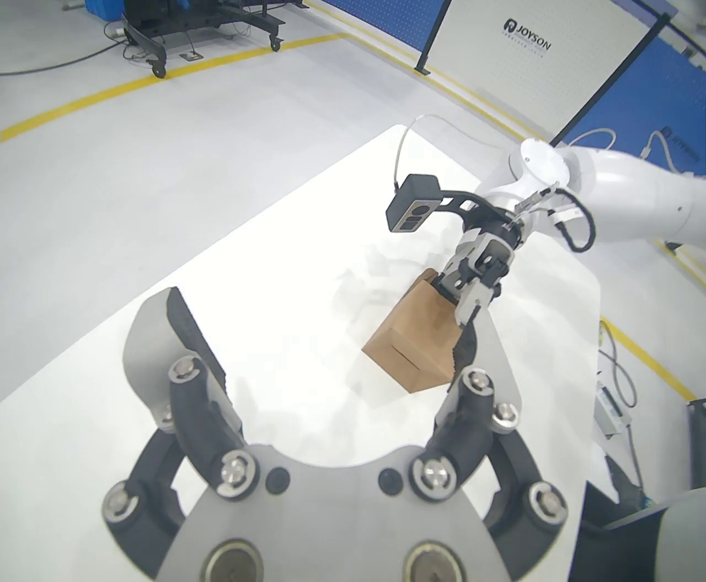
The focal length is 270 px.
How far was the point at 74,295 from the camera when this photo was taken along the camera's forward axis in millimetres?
811

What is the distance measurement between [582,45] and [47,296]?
335.5 centimetres

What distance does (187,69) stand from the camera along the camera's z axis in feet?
5.066

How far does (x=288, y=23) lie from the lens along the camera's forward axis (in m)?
2.246

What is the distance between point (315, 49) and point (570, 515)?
300.7cm

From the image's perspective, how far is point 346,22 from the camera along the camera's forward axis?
8.256 ft

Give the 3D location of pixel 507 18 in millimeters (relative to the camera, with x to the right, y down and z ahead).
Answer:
(1303, -2117, 1799)

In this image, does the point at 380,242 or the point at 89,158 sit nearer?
the point at 380,242

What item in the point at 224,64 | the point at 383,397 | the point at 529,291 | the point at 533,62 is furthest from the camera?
the point at 533,62

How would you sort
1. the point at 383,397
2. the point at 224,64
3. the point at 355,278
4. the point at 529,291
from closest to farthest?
1. the point at 383,397
2. the point at 355,278
3. the point at 529,291
4. the point at 224,64

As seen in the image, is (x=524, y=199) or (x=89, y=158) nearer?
(x=524, y=199)

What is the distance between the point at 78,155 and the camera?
105.9cm

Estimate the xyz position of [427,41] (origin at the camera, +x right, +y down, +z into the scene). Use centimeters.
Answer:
(81.5, -230.7, 224.4)

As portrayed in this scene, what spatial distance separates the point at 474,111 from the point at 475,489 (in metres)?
2.939

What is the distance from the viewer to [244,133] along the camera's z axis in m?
1.376

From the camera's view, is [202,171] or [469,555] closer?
[469,555]

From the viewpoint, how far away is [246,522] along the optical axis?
0.166 feet

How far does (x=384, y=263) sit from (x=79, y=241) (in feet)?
3.681

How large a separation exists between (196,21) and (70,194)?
1.506 meters

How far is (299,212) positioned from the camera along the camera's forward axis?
0.400 m

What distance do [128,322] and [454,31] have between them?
3148 mm

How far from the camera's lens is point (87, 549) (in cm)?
17.4

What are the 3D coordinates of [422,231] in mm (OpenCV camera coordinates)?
(150, -113, 460)
